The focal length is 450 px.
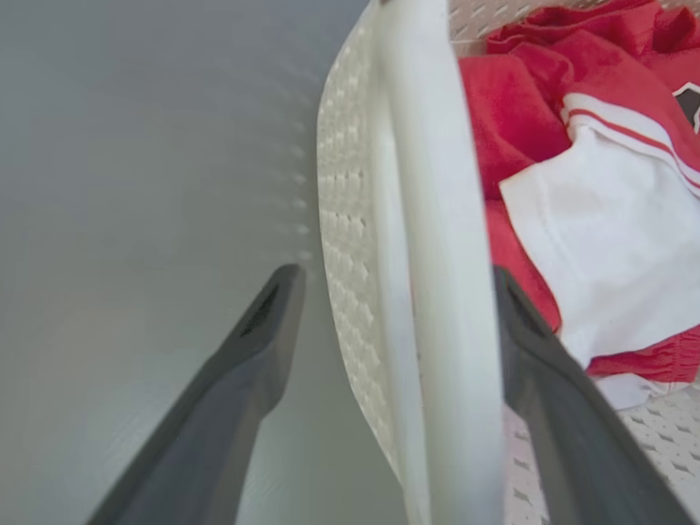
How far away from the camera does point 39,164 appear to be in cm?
17.0

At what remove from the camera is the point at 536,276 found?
0.500 ft

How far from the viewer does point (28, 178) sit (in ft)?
0.557

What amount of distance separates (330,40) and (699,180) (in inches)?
6.44

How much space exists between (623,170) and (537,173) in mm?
35

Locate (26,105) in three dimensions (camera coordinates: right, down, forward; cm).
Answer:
(-12.2, -5.9, 16.7)

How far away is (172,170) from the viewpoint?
181 millimetres

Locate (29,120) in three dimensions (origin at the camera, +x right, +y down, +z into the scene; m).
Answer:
(-0.121, -0.054, 0.168)

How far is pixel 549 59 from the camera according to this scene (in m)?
0.152

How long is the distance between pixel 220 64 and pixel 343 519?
0.216m

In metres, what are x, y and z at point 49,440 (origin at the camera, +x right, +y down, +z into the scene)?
(-0.120, 0.071, 0.179)

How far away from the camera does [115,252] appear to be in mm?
179

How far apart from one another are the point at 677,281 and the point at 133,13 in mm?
236

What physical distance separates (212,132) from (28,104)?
67mm

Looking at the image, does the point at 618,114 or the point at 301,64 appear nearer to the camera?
the point at 618,114

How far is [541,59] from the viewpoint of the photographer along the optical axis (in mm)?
153

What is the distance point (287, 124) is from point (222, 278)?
0.072 metres

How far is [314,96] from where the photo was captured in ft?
0.644

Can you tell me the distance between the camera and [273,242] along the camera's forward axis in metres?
0.197
